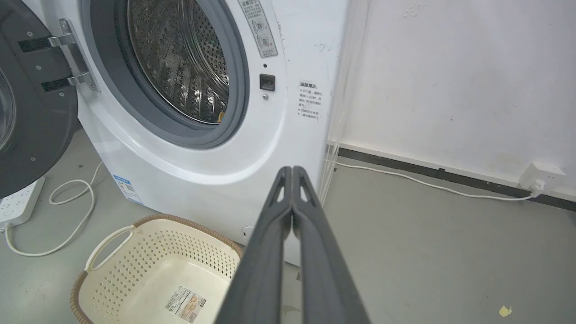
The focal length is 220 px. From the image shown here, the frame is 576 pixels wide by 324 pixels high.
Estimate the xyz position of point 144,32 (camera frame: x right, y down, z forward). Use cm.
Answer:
(-30.9, -27.6, 47.0)

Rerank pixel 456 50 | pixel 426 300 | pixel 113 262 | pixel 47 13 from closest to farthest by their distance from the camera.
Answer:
pixel 47 13, pixel 113 262, pixel 426 300, pixel 456 50

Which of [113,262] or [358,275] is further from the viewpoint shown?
[358,275]

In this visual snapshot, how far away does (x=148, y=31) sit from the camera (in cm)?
47.5

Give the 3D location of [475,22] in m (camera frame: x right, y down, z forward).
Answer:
(0.514, -0.366, 0.565)

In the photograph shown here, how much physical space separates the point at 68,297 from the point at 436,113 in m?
1.184

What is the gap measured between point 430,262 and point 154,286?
74.2 cm

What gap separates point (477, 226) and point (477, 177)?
0.649ft

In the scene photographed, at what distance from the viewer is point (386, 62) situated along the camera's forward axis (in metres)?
0.696

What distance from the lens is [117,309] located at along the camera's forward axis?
47.2 cm

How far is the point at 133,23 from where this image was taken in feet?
1.463

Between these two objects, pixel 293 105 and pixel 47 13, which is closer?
pixel 293 105

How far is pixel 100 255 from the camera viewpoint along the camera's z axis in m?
0.592

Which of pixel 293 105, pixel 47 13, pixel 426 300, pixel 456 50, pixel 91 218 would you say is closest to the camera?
pixel 293 105

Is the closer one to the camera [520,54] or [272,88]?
[272,88]

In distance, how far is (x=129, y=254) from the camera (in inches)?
19.78

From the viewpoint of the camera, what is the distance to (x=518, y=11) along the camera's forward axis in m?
0.521

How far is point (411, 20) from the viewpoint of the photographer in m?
0.613

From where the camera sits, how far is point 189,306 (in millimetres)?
502

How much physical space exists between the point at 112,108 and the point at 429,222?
94.9 cm

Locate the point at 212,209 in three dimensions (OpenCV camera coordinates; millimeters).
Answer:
(-182, 125, 540)

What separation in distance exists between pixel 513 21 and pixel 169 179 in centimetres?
96.9

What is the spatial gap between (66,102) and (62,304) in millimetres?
484
